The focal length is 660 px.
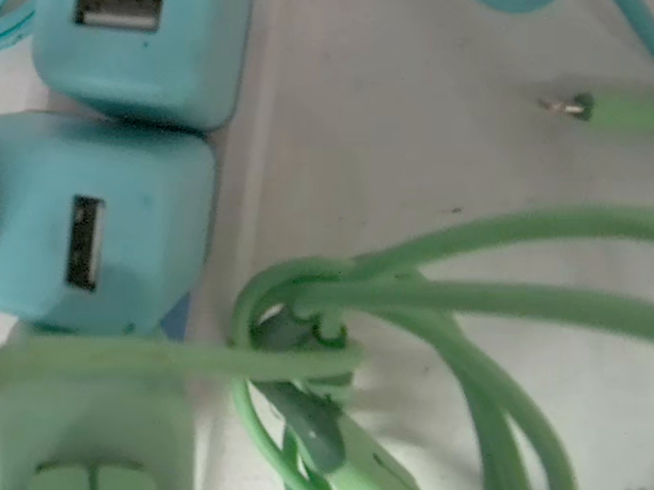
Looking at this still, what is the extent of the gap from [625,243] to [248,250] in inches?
2.96

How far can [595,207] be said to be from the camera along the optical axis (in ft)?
0.54

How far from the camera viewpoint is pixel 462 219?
162mm

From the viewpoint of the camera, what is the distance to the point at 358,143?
0.16 meters

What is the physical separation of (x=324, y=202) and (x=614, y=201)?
0.06 metres

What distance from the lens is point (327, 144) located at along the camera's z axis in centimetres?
16.0

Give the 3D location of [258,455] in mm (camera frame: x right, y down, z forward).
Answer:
(-17, 47, 164)

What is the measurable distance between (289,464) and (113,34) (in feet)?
0.31

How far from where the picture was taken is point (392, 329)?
0.537 ft

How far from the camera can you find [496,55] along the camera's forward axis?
160mm

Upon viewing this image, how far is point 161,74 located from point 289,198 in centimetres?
7.1

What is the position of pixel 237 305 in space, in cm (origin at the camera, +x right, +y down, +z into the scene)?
(-2.0, 1.3, 15.0)

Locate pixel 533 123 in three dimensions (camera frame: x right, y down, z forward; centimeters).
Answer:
(4.0, -2.5, 16.2)

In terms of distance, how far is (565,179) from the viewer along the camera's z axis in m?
0.16

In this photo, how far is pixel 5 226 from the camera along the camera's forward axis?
9.3cm

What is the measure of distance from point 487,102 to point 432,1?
0.02m

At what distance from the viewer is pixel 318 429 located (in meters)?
0.14
